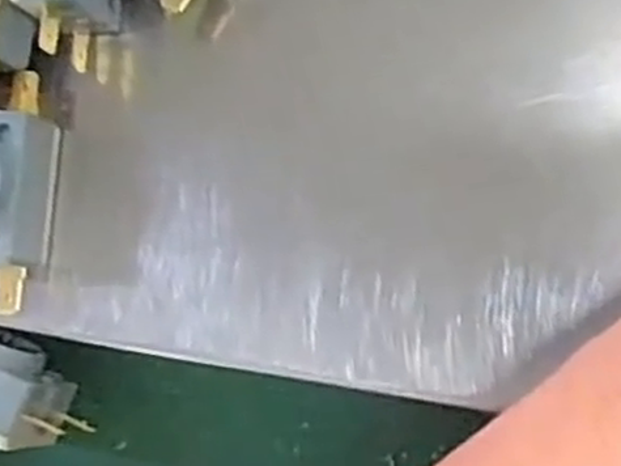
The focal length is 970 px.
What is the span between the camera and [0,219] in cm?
23.0

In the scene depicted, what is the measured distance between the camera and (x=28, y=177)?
234 mm

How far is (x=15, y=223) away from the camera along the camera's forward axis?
231 mm

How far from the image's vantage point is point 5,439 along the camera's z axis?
0.240 meters

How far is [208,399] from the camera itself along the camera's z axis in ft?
0.853

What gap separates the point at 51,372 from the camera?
0.259 m
